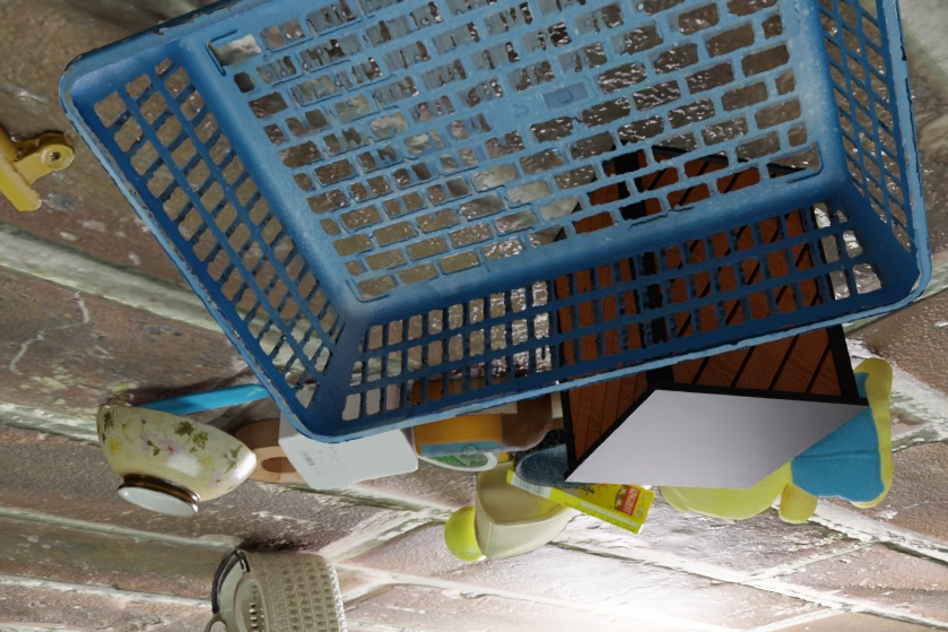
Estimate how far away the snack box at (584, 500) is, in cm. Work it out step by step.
Edges: (515, 462), (648, 514)
Physical span parallel to the image plane ≈ 14.5 cm
Span in pixels = sqrt((648 - 515)^2 + (514 - 462)^2) = 143 px
Focal length ≈ 1040 px
Distance = focal length * physical span / span in pixels = 1040 * 14.5 / 143 = 105.5 cm
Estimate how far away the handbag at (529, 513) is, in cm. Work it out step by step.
Edges: (474, 512), (575, 513)
Physical span parallel to the image plane ≈ 11.1 cm
Span in pixels = sqrt((575 - 474)^2 + (513 - 512)^2) = 101 px
Distance = focal length * physical span / span in pixels = 1040 * 11.1 / 101 = 114.3 cm
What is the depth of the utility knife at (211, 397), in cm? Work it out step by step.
Edges: (146, 408), (264, 387)
Physical span parallel to the image plane ≈ 10.4 cm
Span in pixels = sqrt((264 - 146)^2 + (408 - 387)^2) = 120 px
Distance = focal length * physical span / span in pixels = 1040 * 10.4 / 120 = 90.1 cm
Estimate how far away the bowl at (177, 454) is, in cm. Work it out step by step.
Edges: (96, 429), (257, 463)
Physical span parallel to the image plane ≈ 14.8 cm
Span in pixels = sqrt((257 - 96)^2 + (463 - 429)^2) = 165 px
Distance = focal length * physical span / span in pixels = 1040 * 14.8 / 165 = 93.3 cm
